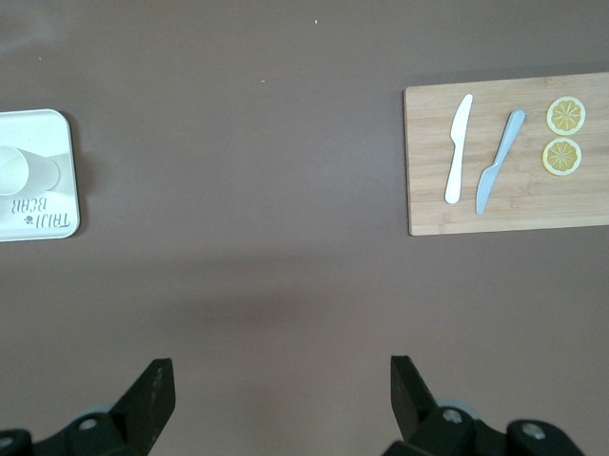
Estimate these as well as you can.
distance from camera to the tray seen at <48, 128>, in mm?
628 millimeters
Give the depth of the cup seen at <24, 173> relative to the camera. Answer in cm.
55.6 centimeters
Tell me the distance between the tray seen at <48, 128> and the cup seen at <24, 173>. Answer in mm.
115 millimeters
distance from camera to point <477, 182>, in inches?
23.1 inches
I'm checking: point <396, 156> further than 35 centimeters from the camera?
yes
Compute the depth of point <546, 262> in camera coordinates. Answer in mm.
605 millimeters
